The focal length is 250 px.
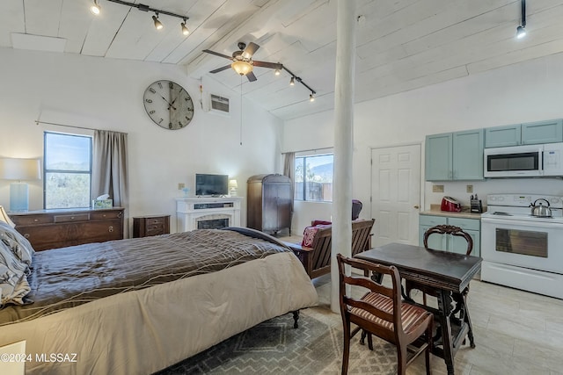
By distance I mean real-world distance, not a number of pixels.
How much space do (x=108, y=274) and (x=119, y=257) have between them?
1.31 feet

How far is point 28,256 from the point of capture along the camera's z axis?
5.91 ft

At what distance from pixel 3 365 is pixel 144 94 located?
5.04 meters

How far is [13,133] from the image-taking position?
3865 mm

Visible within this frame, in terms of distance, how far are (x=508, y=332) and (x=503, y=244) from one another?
1498 mm

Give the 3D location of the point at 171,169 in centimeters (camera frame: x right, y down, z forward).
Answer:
(-234, -38, 545)

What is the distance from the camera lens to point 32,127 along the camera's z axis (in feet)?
13.1

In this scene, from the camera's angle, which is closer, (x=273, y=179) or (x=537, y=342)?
(x=537, y=342)

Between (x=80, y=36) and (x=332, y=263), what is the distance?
4.73 metres

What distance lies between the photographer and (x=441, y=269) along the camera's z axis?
1796mm

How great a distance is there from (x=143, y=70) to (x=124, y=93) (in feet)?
1.98

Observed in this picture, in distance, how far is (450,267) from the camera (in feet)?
6.02

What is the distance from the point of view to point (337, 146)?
277cm

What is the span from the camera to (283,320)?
2551 mm

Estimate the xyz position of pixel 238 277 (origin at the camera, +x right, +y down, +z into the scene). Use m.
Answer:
(-0.34, 0.72, 2.03)

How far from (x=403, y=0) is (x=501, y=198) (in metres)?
3.18

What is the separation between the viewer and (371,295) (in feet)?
6.71

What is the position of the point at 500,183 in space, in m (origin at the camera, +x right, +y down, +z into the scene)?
(3.41, -0.07, 3.98)

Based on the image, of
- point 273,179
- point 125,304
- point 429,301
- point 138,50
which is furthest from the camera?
point 273,179

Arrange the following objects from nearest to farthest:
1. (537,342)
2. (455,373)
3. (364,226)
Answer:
(455,373)
(537,342)
(364,226)

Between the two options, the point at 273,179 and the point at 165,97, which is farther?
the point at 273,179

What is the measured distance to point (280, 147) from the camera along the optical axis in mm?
7523

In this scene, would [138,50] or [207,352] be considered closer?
[207,352]
